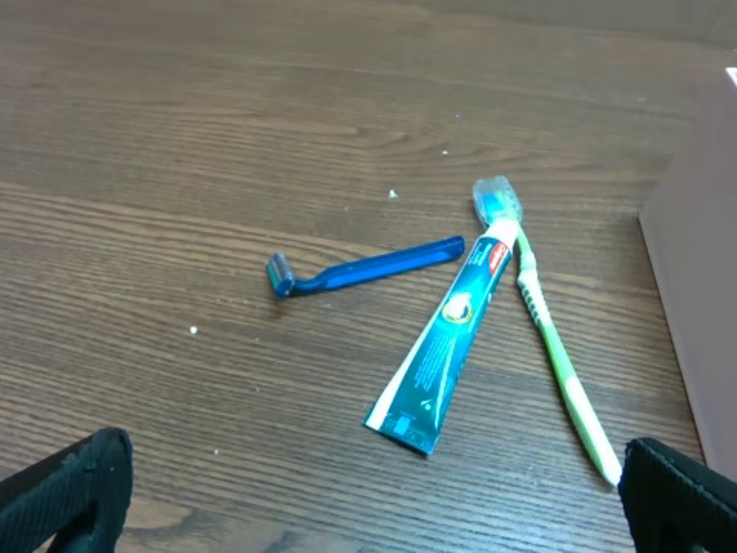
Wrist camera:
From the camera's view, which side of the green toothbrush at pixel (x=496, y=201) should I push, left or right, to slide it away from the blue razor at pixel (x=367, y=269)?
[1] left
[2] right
1
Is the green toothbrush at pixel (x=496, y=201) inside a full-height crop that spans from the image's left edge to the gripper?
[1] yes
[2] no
2
